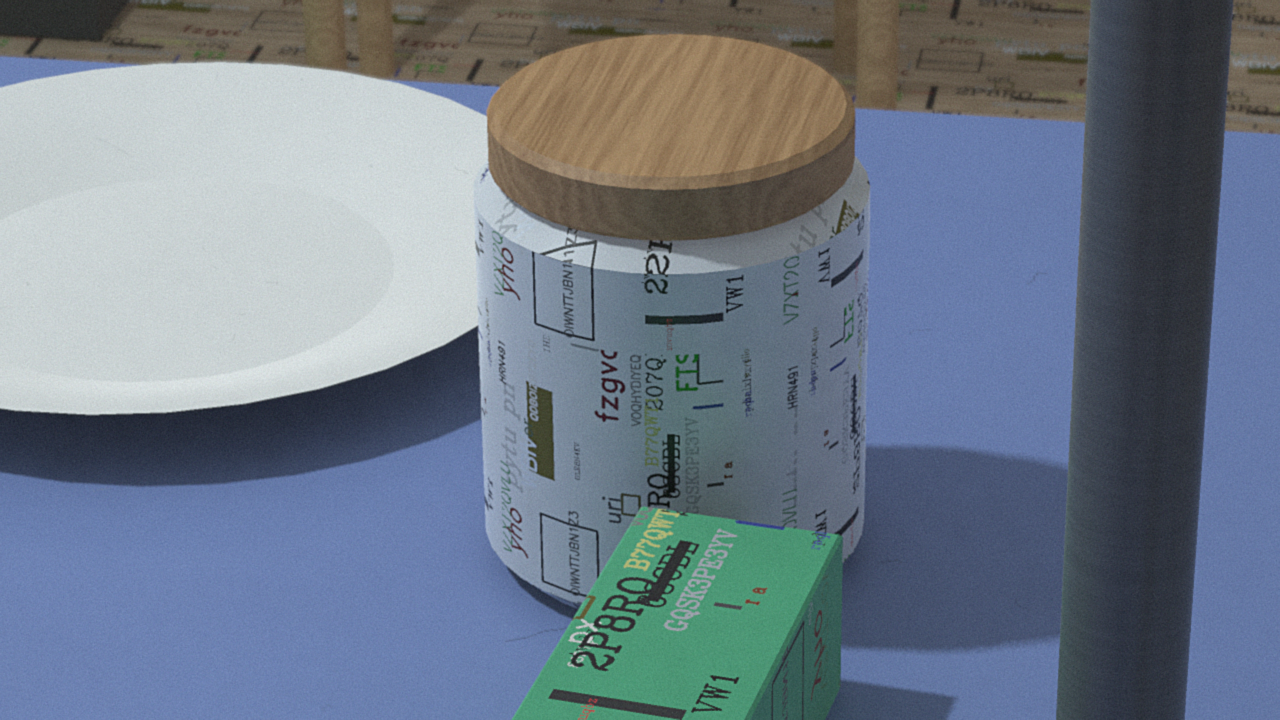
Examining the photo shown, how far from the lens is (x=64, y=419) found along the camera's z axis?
0.91 meters

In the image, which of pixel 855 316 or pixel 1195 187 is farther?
pixel 855 316

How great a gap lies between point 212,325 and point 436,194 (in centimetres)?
8.4

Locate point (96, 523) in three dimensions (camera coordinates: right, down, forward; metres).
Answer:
(-0.128, 0.038, 0.865)

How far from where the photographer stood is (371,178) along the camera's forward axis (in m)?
1.01

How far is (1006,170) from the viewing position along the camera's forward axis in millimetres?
1032

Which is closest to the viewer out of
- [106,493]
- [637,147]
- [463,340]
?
[637,147]

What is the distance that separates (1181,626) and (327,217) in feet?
1.38

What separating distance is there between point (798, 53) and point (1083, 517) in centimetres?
237.6

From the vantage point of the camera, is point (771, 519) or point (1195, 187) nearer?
point (1195, 187)

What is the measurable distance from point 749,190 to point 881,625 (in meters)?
0.11

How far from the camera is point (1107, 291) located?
596 millimetres

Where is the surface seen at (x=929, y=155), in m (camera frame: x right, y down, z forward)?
(0.082, -0.058, 1.041)

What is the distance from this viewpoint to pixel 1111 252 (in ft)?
1.94

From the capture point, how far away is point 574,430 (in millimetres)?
799

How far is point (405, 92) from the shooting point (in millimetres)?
1037

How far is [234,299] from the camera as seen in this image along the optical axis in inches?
37.71

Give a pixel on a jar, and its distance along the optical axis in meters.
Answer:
(669,299), 0.777 meters
